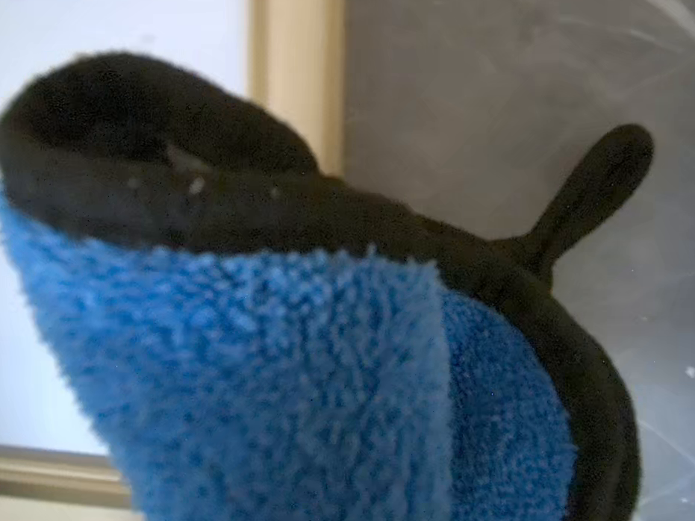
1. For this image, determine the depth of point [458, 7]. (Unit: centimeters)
Around 13.7 centimeters.
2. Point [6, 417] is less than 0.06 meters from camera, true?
No.
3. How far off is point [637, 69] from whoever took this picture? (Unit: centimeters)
Around 13.4 centimeters.
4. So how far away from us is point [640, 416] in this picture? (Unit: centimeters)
Around 14.2 centimeters.
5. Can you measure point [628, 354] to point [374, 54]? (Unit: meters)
Around 0.104 meters.
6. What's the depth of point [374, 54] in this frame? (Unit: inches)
Around 5.5 inches.
